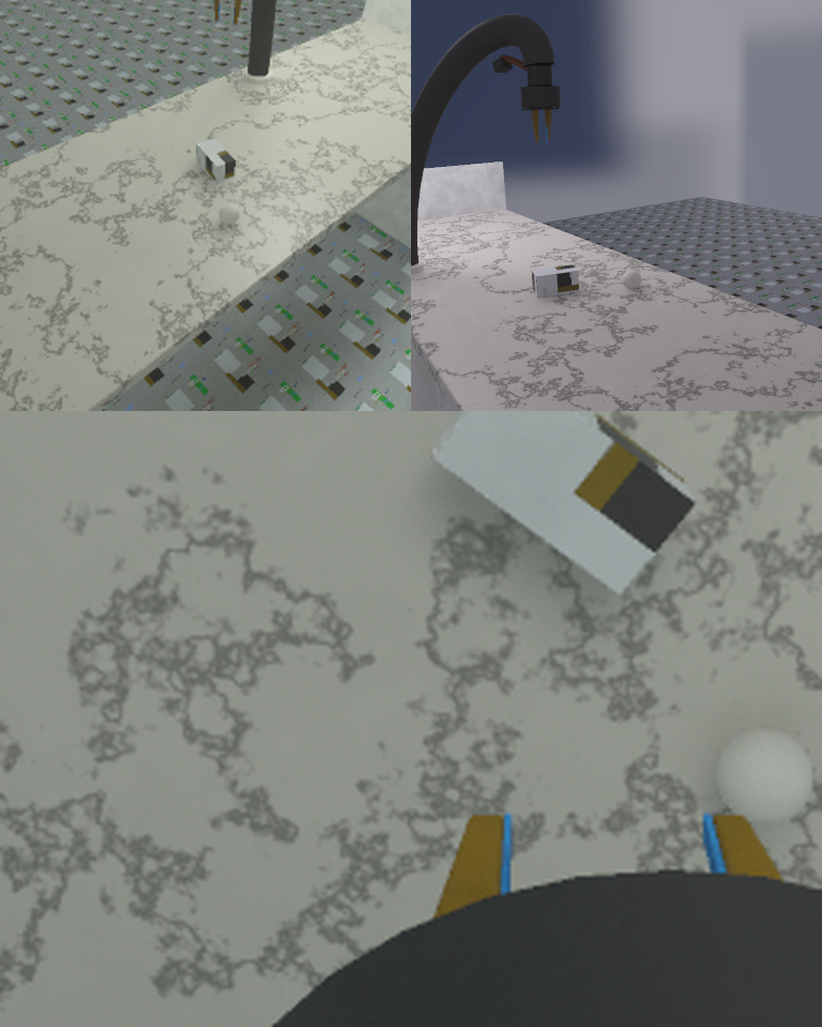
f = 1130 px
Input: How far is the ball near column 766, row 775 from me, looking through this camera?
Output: Depth: 485 mm.
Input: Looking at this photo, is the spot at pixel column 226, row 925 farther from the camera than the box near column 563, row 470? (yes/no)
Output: Yes
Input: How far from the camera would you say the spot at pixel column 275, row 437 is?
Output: Somewhere near 488 mm.
